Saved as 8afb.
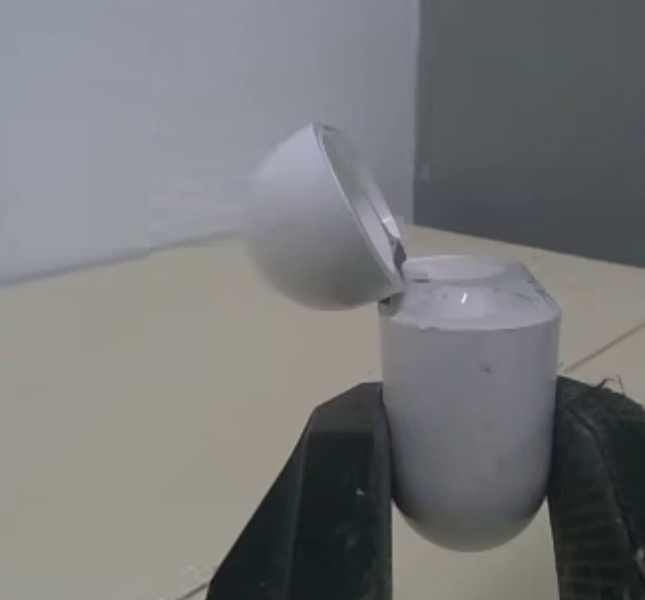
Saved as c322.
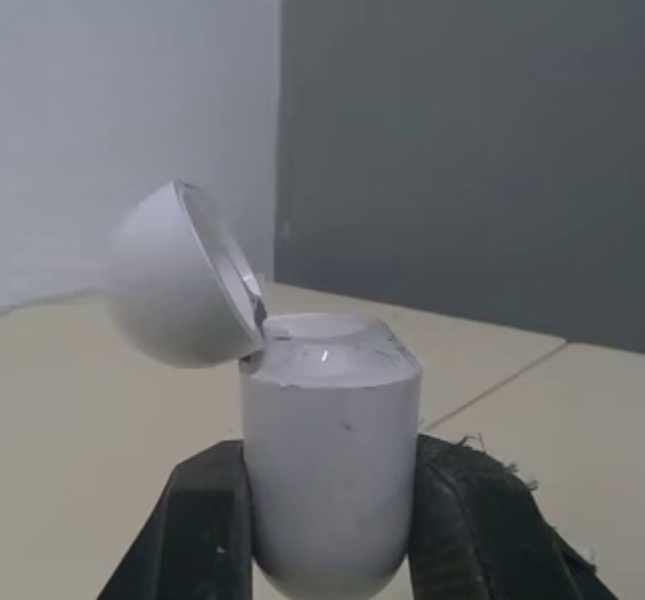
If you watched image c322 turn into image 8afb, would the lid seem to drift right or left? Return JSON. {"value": "right"}
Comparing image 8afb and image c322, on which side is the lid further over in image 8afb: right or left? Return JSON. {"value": "right"}
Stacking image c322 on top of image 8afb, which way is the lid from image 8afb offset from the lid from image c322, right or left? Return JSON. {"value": "right"}
